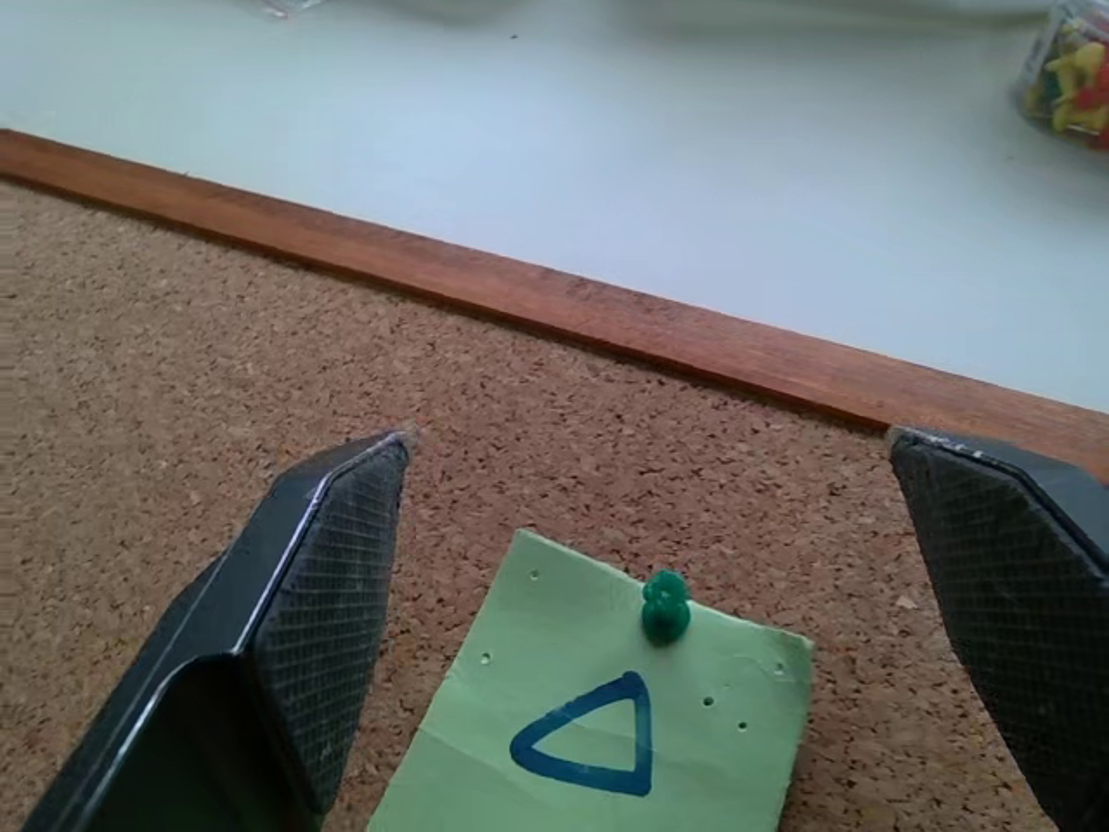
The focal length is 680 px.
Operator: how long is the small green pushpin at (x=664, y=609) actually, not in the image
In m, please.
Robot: Approximately 0.012 meters.
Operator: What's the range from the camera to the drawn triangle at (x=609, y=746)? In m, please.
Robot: Depth: 0.104 meters.
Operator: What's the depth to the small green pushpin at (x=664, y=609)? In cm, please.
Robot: It's 11.1 centimeters away.
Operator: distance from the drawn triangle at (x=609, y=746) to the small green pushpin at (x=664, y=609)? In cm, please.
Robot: Approximately 2.3 centimeters.
